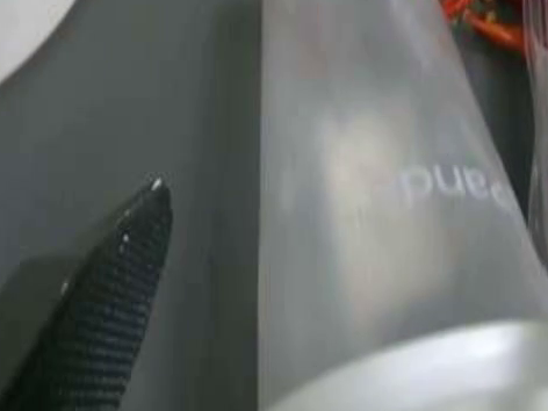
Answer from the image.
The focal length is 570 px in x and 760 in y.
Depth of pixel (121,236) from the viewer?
Around 4.2 in
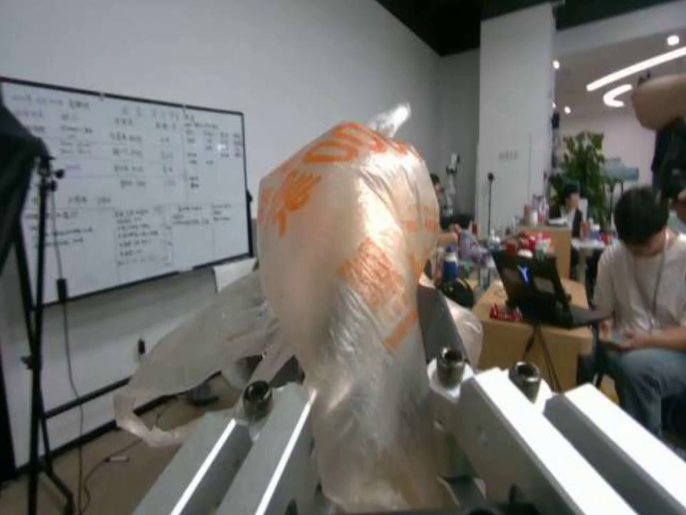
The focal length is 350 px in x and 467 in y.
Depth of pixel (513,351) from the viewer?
Around 61.4 in
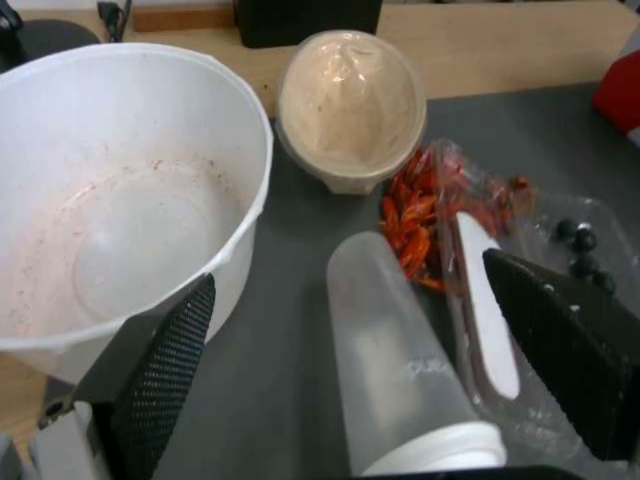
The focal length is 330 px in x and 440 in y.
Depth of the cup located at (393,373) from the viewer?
Around 7.3 in
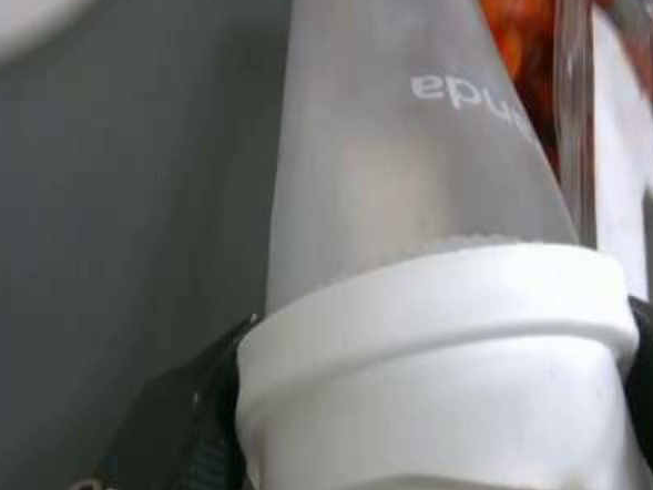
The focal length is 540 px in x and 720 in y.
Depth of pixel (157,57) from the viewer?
Around 8.4 in
